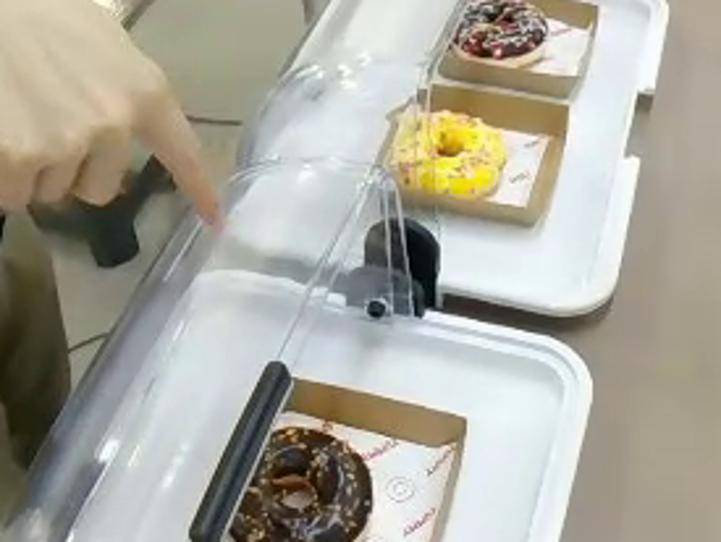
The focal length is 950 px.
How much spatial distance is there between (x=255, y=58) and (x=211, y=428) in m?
2.130

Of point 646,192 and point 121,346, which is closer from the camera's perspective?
point 121,346

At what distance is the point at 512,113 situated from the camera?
31.88 inches

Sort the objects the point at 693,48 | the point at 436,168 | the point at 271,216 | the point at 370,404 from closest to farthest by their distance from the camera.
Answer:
the point at 271,216
the point at 370,404
the point at 436,168
the point at 693,48

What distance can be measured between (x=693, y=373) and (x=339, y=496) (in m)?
0.269

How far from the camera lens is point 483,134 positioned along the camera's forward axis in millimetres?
768

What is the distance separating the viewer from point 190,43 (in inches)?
99.01

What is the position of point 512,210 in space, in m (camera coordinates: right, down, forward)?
(0.116, -0.047, 0.722)

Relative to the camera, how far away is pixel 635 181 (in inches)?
28.96

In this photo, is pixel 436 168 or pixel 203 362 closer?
pixel 203 362

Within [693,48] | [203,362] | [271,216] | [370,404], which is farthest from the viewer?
[693,48]

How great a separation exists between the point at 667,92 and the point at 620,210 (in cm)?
20.4

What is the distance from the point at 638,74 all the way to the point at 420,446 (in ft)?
1.430

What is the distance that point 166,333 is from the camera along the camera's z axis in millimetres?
483

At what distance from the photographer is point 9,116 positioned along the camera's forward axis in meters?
0.340

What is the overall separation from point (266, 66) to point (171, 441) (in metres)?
2.096

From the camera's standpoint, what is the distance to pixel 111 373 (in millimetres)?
481

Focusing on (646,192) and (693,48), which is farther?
(693,48)

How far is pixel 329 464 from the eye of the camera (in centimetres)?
57.7

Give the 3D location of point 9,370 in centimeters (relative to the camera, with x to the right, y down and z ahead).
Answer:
(-41.0, 11.1, 105.4)

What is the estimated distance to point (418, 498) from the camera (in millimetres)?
588

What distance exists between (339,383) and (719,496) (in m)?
0.267

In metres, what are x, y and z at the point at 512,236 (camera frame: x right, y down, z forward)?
(0.117, -0.027, 0.727)
